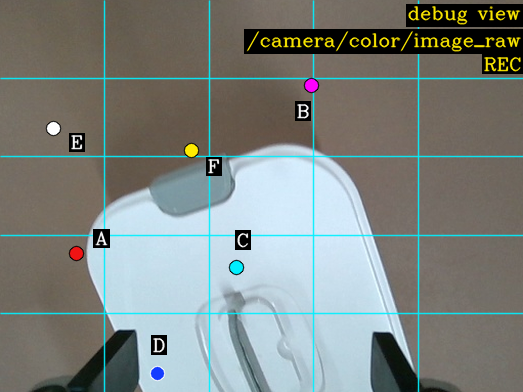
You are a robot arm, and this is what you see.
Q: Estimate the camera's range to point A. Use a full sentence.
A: In camera coordinates, point A has a depth of 50.3 centimetres.
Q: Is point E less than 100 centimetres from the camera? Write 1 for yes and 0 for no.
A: 1
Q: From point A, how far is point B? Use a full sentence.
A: The estimated distance from point B to point A is 35.1 centimetres.
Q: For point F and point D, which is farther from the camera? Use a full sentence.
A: Looking at point F and point D, the one further back is point F.
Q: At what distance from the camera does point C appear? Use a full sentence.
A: The range from the camera to point C is 31.9 centimetres.
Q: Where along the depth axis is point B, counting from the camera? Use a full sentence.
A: The distance from the camera to point B is 43.0 centimetres.
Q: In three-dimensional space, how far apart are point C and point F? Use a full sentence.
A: The segment joining point C and point F has a length of 18.8 centimetres.
